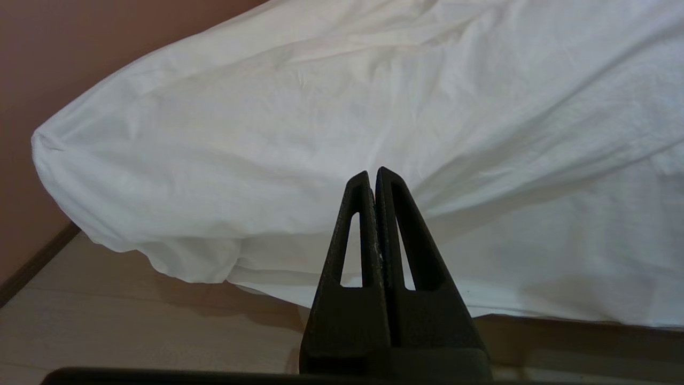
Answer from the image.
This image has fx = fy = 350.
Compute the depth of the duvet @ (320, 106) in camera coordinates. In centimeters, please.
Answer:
32.8 cm
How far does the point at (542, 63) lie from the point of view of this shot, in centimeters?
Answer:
30.8 cm
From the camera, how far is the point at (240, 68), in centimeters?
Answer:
37.8 cm
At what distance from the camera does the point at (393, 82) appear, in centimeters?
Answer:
33.0 cm
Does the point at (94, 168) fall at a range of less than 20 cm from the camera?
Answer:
No
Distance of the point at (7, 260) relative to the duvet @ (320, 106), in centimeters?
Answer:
116.8 cm
